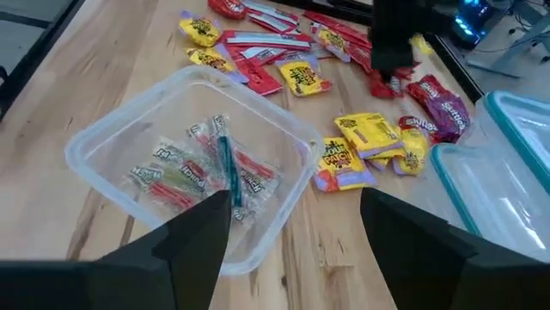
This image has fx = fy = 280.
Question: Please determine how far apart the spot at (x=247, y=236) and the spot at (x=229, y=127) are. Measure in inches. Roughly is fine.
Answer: roughly 6 inches

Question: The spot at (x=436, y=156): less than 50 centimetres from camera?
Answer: yes

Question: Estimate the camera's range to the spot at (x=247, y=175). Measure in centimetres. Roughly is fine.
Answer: I'd say 31 centimetres.

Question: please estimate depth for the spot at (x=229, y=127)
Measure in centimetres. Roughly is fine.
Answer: Maybe 35 centimetres.

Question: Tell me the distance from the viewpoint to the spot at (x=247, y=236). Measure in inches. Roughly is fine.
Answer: 11 inches from the camera.

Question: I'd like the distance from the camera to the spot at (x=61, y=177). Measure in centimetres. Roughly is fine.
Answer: It's about 26 centimetres away.

